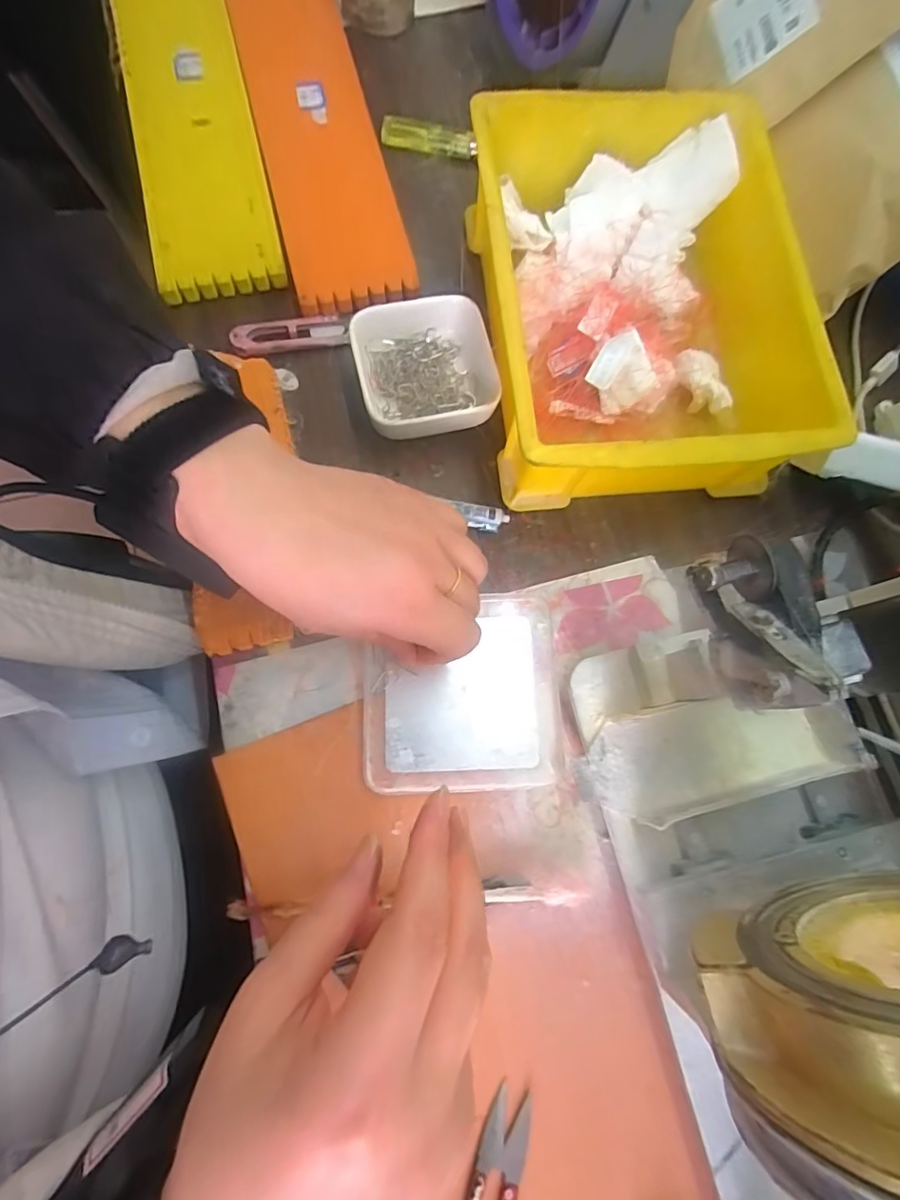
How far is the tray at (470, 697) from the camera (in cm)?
29.8
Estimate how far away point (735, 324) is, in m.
0.291
